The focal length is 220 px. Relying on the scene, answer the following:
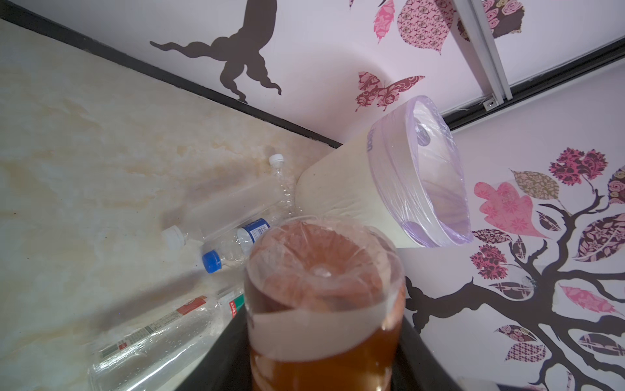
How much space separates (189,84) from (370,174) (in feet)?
1.296

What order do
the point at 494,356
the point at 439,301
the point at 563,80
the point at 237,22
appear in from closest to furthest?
1. the point at 237,22
2. the point at 563,80
3. the point at 494,356
4. the point at 439,301

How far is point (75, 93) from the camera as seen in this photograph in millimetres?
308

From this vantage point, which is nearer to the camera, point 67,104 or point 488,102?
point 67,104

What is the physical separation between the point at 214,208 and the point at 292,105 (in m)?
0.345

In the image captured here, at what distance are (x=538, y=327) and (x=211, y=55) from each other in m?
0.921

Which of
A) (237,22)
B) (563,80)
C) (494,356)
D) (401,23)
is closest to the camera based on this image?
(237,22)

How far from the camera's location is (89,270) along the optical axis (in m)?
0.272

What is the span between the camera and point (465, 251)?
2.108ft

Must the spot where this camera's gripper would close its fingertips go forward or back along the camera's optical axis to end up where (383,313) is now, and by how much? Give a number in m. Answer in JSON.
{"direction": "back", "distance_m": 0.033}

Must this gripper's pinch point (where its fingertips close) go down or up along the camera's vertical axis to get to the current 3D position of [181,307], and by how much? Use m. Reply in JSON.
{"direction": "down", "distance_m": 0.115}

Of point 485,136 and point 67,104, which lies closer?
point 67,104

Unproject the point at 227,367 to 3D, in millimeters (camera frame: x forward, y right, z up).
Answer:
(62, -25, -49)

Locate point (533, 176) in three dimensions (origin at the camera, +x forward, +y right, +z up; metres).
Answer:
(0.558, 0.558, 0.022)

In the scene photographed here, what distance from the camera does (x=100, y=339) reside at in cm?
26.4

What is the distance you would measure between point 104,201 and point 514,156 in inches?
34.81

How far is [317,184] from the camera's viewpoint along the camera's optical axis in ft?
1.550

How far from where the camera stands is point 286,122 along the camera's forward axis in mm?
605

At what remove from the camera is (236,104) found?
0.507 metres

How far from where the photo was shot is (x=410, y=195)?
32.2 cm

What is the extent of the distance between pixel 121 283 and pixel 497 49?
0.793m

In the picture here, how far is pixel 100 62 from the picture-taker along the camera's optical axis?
1.105ft

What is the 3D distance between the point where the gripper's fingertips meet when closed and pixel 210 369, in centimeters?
4.5

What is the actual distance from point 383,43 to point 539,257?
604mm

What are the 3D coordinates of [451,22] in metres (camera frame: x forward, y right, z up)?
(0.414, 0.258, 0.291)

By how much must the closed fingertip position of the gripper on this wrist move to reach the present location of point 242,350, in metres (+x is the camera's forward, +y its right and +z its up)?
(-0.021, -0.024, -0.001)

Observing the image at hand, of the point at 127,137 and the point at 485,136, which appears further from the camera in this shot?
the point at 485,136
